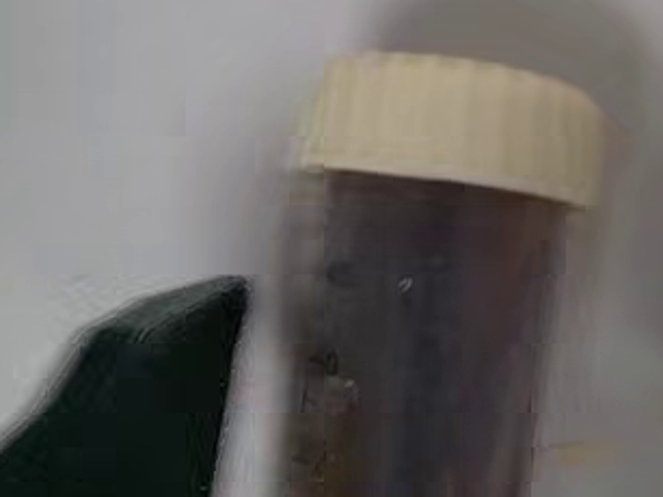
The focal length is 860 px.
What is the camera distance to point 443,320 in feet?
0.283

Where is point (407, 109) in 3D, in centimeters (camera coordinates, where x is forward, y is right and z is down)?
(8.6, 0.8, -1.4)

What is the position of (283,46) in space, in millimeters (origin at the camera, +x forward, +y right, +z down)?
(112, -6, -26)

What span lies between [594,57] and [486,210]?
0.031m

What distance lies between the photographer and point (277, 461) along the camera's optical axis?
0.110 metres

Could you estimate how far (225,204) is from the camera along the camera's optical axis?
0.113 metres

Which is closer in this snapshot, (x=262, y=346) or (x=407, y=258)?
(x=407, y=258)

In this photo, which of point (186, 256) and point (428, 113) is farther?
point (186, 256)

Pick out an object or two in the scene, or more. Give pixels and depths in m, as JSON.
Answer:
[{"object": "brown-filled tube", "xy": [396, 478], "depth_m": 0.087}]

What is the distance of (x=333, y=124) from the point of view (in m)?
0.091

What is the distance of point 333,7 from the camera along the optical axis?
0.110 meters

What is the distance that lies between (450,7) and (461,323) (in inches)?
1.70

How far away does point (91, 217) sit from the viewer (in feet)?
0.388

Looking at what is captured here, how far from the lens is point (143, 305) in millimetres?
89

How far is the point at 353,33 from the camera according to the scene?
0.359 feet

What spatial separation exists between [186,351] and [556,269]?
40 mm

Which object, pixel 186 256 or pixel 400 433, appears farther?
pixel 186 256
